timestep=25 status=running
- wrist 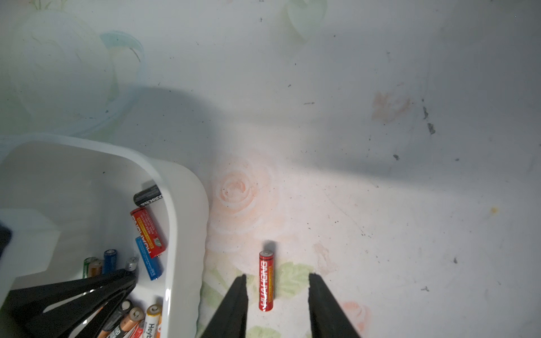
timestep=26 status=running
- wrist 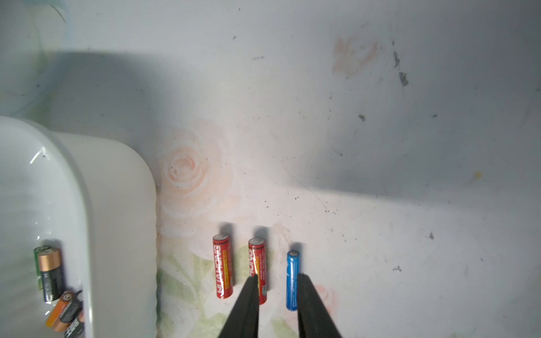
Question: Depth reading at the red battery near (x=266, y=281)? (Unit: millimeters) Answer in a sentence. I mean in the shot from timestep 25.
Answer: Measured from the camera, the red battery near (x=266, y=281) is 170 millimeters away.

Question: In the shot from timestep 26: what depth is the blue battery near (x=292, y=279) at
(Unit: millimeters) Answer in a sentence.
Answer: From the lens, the blue battery near (x=292, y=279) is about 148 millimeters away.

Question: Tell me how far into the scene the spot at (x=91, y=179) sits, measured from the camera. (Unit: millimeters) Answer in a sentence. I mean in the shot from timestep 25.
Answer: The spot at (x=91, y=179) appears at a camera distance of 214 millimeters.

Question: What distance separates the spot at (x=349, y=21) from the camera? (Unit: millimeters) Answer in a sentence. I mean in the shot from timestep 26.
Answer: The estimated depth of the spot at (x=349, y=21) from the camera is 126 millimeters.

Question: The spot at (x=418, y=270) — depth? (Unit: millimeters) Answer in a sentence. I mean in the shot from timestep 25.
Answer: The spot at (x=418, y=270) has a depth from the camera of 160 millimeters.

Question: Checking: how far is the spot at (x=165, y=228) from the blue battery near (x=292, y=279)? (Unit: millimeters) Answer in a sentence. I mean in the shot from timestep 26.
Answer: The 3D distance between the spot at (x=165, y=228) and the blue battery near (x=292, y=279) comes to 119 millimeters.

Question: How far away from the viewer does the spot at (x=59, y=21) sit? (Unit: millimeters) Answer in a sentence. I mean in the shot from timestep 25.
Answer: The spot at (x=59, y=21) sits 212 millimeters from the camera.

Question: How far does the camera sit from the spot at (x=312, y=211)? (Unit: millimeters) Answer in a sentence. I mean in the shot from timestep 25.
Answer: The camera depth at the spot at (x=312, y=211) is 172 millimeters.

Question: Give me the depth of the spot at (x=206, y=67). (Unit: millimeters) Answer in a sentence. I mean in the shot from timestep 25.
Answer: The spot at (x=206, y=67) has a depth from the camera of 183 millimeters.

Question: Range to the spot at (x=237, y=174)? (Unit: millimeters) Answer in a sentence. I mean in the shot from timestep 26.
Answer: The spot at (x=237, y=174) lies at roughly 154 millimeters from the camera.

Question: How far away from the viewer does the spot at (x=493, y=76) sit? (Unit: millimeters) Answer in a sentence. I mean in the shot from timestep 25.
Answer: In camera coordinates, the spot at (x=493, y=76) has a depth of 144 millimeters.

